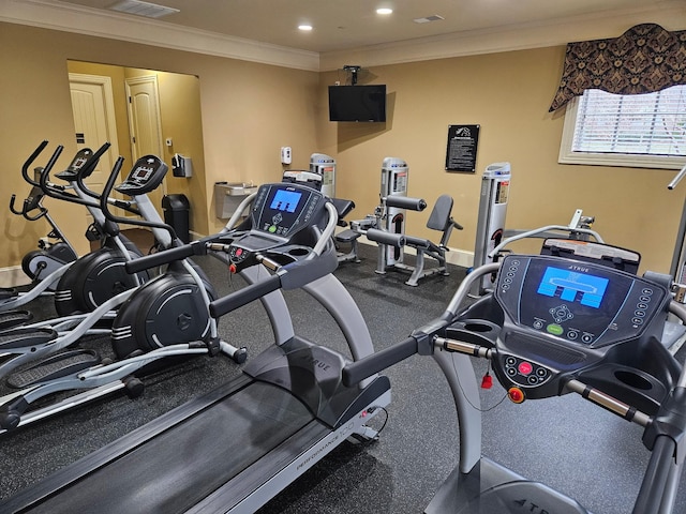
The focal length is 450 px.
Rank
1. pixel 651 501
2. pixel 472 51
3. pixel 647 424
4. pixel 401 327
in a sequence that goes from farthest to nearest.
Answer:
pixel 472 51 > pixel 401 327 > pixel 647 424 > pixel 651 501

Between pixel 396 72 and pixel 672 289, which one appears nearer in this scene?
pixel 672 289

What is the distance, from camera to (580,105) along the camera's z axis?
14.4 feet

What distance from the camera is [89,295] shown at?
3.29 metres

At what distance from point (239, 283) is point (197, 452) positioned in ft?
9.25

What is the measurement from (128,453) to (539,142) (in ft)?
15.0

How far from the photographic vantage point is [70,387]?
96.9 inches

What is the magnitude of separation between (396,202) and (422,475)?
9.57 feet

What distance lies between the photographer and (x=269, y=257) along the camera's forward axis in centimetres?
211

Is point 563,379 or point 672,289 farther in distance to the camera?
point 672,289

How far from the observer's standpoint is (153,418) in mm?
2469

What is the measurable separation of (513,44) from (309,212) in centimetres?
369

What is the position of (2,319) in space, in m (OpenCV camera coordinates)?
(-2.60, 0.48, 3.41)

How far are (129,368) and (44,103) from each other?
10.6ft

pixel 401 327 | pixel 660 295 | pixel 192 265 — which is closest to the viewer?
pixel 660 295

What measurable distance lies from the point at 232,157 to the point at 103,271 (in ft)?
9.86

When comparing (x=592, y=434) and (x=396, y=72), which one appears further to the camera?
(x=396, y=72)

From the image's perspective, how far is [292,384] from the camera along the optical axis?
239 cm

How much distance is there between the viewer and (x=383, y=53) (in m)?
5.75

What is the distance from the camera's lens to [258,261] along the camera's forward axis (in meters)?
2.03

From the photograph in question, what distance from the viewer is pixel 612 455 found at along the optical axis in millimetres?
2258

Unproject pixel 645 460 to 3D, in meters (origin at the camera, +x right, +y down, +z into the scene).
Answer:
(1.50, 1.01, 2.22)

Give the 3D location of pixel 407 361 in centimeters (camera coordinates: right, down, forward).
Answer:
(46, 74, 314)
